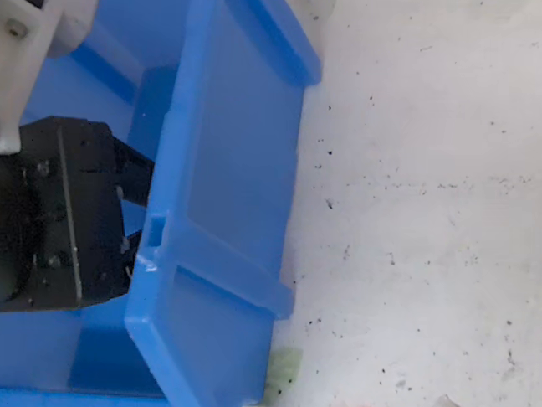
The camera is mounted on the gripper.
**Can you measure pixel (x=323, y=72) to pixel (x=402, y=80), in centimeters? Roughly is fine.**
~5 centimeters

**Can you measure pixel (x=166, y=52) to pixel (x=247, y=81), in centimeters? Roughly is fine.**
~13 centimeters

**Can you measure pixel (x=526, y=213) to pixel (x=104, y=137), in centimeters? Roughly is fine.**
~19 centimeters

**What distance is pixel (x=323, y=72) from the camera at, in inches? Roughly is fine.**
~14 inches

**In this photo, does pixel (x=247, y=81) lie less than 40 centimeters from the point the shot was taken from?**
yes

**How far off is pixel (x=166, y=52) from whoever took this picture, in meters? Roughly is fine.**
~0.40 meters

